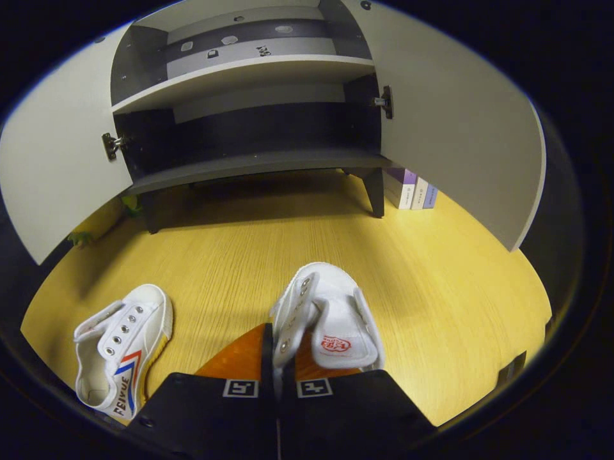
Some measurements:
| the white shoe at [329, 319] depth estimate (inches) | 4.8 |
| the bottom shelf at [249, 163] distance from viewpoint (inches) | 12.0 |
| line length the yellow wooden floor at [440, 269] to the white shoe at [329, 319] (inches) | 9.6 |
| viewer distance to the yellow wooden floor at [440, 269] (inches) | 10.6 |
